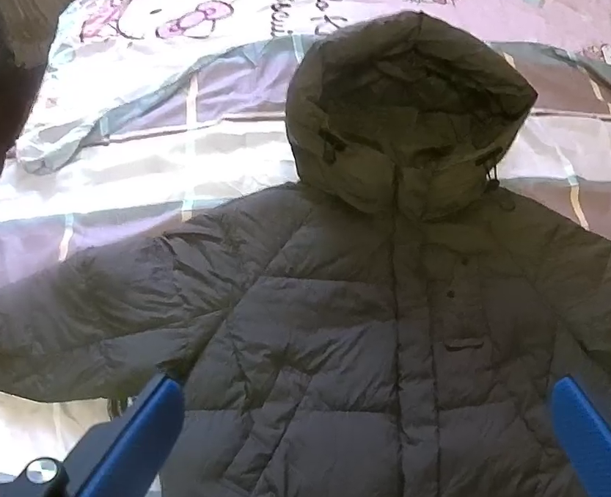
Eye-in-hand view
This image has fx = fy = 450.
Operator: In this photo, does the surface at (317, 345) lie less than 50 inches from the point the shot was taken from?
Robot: yes
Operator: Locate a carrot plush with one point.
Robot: not visible
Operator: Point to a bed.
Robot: (234, 135)
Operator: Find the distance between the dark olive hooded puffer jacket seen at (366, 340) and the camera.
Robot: 22.5 inches
